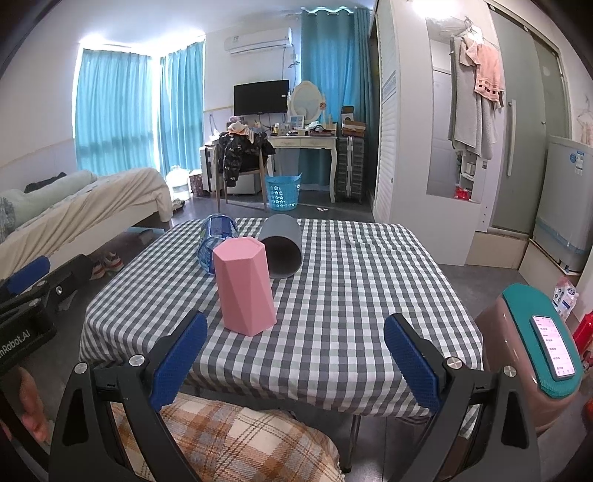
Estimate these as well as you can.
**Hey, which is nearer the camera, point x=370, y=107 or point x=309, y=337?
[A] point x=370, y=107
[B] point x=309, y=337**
[B]

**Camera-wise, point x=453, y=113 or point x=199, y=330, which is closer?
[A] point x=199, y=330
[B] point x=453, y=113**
[A]

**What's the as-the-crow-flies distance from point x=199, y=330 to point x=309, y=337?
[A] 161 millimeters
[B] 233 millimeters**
[A]

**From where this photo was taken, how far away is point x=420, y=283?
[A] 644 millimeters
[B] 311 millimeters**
[B]

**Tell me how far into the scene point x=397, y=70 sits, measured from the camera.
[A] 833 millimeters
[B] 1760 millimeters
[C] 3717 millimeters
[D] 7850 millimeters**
[A]

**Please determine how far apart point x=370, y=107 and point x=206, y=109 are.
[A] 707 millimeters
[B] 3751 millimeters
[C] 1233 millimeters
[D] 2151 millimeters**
[D]

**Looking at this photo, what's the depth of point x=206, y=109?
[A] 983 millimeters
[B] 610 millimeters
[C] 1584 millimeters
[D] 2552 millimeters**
[D]

